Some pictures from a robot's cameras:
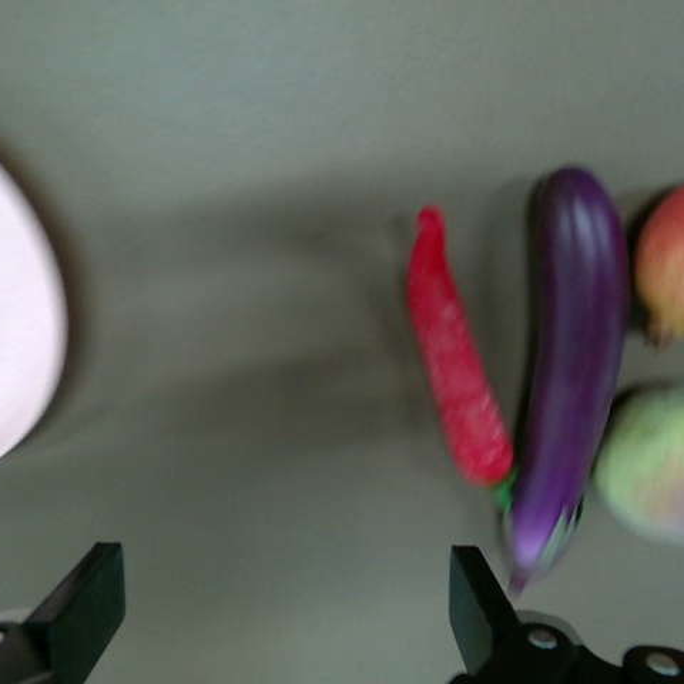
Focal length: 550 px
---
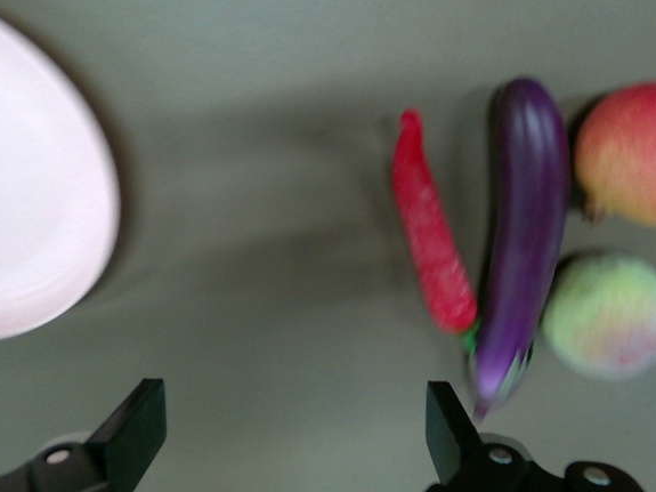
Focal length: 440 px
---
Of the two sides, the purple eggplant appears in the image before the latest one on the right.
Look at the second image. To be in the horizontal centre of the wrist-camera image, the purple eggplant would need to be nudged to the left.
